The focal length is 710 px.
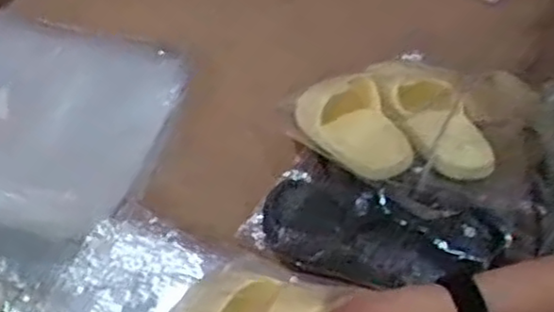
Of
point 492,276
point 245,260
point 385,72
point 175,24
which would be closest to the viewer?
point 492,276

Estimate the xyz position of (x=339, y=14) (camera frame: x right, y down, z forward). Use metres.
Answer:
(0.107, -0.242, 1.215)

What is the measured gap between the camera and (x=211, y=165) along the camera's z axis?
0.923m

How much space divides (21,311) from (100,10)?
57.9 centimetres

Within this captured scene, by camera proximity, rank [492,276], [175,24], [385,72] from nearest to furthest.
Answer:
[492,276], [385,72], [175,24]

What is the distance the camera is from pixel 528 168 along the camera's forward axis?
862 millimetres

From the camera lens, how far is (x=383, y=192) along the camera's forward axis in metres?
0.836

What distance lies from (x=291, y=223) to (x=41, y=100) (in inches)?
15.63

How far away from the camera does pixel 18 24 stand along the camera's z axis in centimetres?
101.8

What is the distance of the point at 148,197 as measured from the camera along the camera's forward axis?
0.889 m

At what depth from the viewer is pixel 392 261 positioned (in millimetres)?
841

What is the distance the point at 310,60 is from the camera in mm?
1289

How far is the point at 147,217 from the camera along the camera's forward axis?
0.875 meters

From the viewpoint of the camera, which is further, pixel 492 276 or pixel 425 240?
pixel 425 240

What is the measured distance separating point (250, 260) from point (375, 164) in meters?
0.188

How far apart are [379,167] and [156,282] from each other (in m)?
0.296

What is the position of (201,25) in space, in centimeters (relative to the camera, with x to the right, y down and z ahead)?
(-13.2, -22.8, 123.9)

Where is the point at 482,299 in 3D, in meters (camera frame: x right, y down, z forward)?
(0.157, 0.109, 0.541)

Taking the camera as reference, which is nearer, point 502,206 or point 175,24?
point 502,206

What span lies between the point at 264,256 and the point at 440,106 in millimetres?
286

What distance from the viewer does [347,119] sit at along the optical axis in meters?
0.907

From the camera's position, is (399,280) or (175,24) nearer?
(399,280)

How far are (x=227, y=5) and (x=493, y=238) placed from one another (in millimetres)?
602
